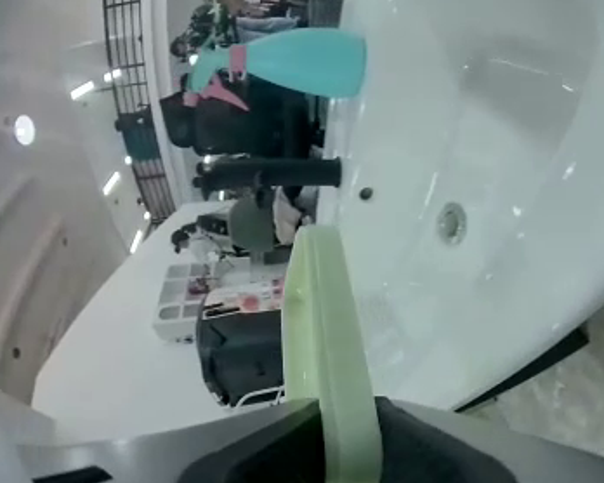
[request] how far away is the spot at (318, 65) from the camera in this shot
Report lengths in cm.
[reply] 26.2 centimetres
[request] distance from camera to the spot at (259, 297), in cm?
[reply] 51.3 centimetres
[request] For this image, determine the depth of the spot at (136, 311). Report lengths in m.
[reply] 2.829 metres
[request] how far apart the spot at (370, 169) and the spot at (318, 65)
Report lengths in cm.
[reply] 13.9 centimetres
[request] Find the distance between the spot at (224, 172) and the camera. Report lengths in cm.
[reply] 35.7 centimetres
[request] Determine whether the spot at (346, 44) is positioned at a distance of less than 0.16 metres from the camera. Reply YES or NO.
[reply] NO
